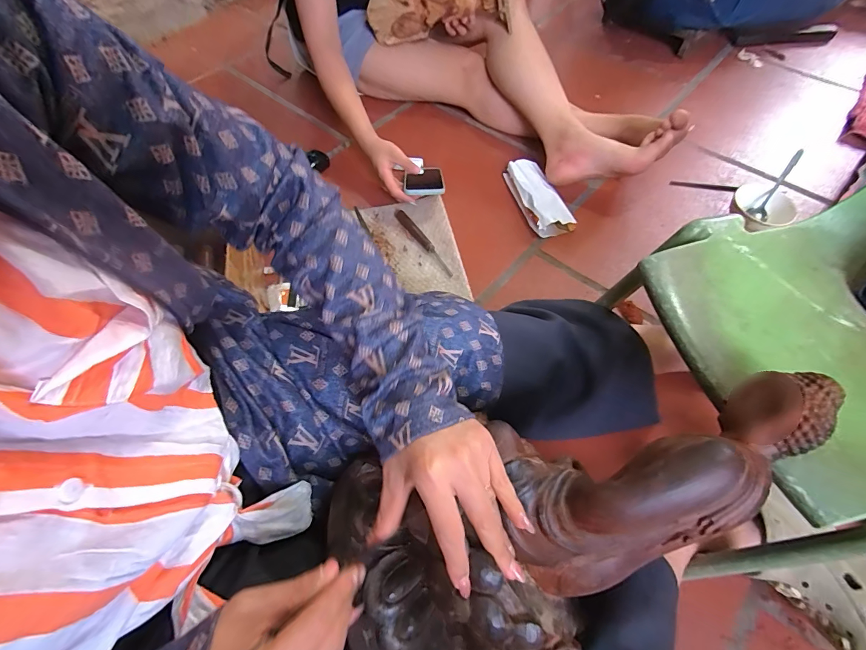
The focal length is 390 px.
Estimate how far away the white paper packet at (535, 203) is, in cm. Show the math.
Edge pixels: (510, 161), (561, 234)
Actual size ≈ 18.9 cm
Size in pixels = √((561 - 510)² + (234 - 161)²) = 89 px
Depth = focal length · actual size / size in pixels = 390 · 18.9 / 89 = 82.8 cm
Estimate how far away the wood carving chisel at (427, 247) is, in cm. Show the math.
Edge pixels: (396, 210), (452, 274)
Actual size ≈ 16.8 cm
Size in pixels = √((452 - 396)² + (274 - 210)²) = 85 px
Depth = focal length · actual size / size in pixels = 390 · 16.8 / 85 = 77.1 cm
